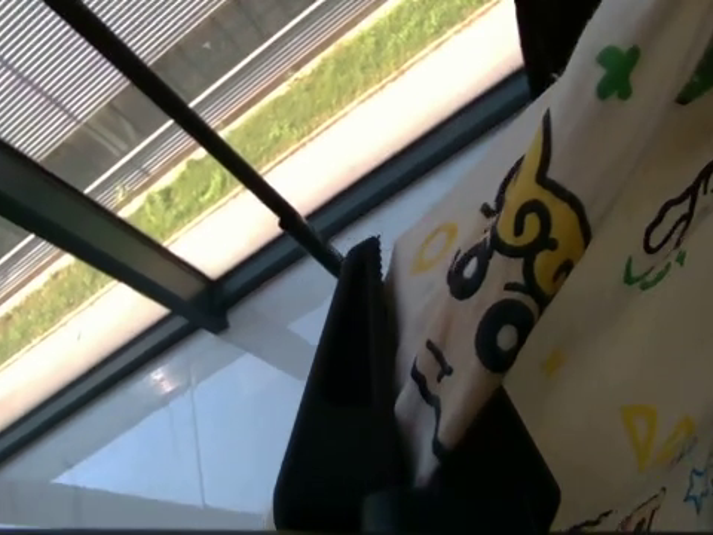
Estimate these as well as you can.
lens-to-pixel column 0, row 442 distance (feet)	4.9
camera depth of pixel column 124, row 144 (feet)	3.6
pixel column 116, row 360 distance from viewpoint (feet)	4.6
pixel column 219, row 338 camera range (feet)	4.3
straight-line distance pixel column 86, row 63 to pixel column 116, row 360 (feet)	2.7
